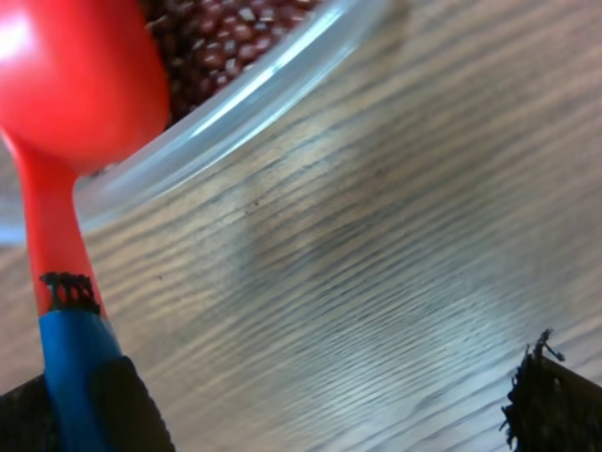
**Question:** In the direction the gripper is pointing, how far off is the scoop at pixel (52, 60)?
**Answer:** Around 52 mm forward.

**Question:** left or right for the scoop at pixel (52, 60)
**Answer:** My answer: left.

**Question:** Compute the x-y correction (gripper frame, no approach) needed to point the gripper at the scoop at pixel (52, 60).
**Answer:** It's 77 mm left and 66 mm up.

